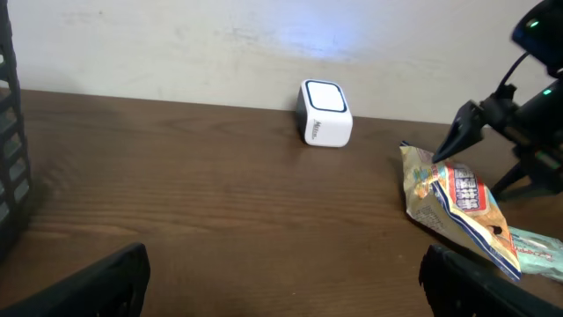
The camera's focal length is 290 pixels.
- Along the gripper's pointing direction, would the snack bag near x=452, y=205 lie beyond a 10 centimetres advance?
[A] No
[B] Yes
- B
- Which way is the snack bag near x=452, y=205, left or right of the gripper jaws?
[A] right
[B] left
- A
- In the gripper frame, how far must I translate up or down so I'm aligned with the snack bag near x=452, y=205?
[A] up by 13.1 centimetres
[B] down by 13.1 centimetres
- B
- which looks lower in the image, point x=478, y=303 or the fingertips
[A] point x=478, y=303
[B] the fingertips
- A
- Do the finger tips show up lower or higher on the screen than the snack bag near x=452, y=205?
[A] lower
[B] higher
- A
